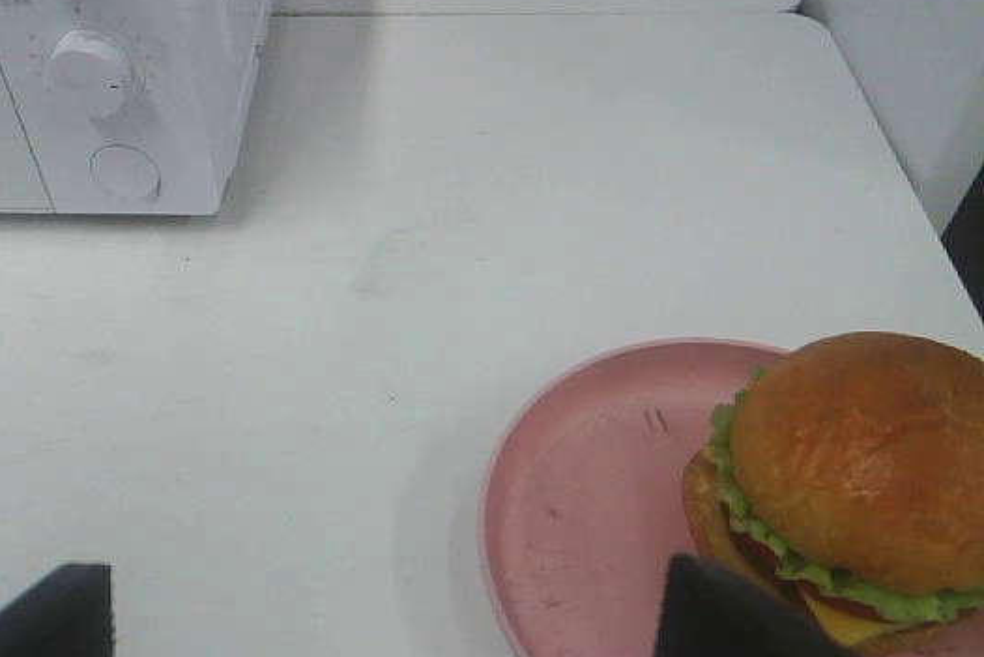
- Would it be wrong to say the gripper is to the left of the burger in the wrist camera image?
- No.
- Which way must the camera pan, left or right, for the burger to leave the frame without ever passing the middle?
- Left.
